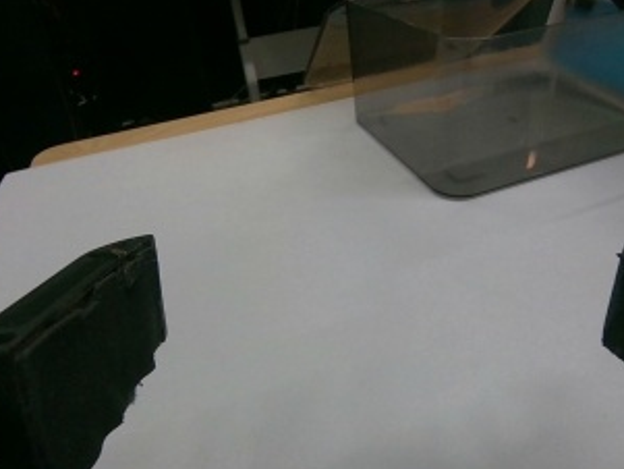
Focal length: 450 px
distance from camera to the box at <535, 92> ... 24.9 centimetres.
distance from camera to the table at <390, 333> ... 20.3 centimetres.
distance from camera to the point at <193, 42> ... 146.2 centimetres.
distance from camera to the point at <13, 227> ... 30.9 centimetres.
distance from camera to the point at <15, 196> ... 34.5 centimetres.
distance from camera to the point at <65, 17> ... 132.3 centimetres.
